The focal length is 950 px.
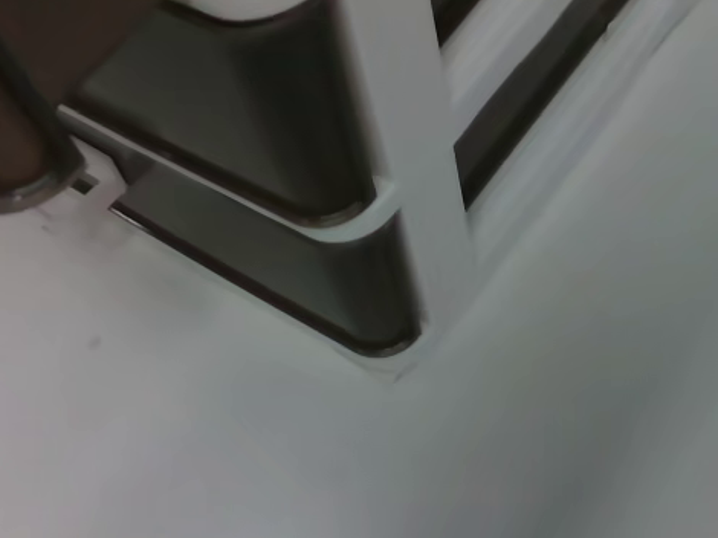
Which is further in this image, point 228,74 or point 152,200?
point 152,200

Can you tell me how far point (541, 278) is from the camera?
37.5cm

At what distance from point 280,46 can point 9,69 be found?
0.226 ft

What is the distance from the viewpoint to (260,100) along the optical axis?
0.757 ft

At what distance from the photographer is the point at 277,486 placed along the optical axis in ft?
1.158

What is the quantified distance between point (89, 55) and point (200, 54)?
1.62 inches

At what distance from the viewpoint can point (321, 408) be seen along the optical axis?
0.365 metres

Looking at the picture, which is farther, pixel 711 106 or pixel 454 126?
pixel 711 106

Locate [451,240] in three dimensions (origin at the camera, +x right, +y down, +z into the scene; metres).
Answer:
(0.032, -0.010, 0.331)

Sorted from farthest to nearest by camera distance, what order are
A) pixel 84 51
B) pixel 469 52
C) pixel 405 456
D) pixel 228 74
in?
1. pixel 405 456
2. pixel 469 52
3. pixel 228 74
4. pixel 84 51

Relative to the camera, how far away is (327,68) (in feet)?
0.748

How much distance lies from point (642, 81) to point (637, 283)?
3.67 inches

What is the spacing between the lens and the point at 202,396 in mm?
376

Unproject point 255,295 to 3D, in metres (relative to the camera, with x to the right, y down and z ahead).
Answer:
(-0.041, 0.011, 0.378)

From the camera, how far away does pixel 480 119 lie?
1.111ft

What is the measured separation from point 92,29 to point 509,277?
22.7 centimetres

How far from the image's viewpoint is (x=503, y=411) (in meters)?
0.352

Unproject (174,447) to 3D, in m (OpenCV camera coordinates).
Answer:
(-0.072, 0.070, 0.368)

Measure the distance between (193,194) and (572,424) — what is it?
15.7 cm

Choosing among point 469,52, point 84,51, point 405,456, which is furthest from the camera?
point 405,456

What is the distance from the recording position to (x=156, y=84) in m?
0.260

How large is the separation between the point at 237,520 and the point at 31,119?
0.217 metres

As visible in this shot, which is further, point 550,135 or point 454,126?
point 550,135
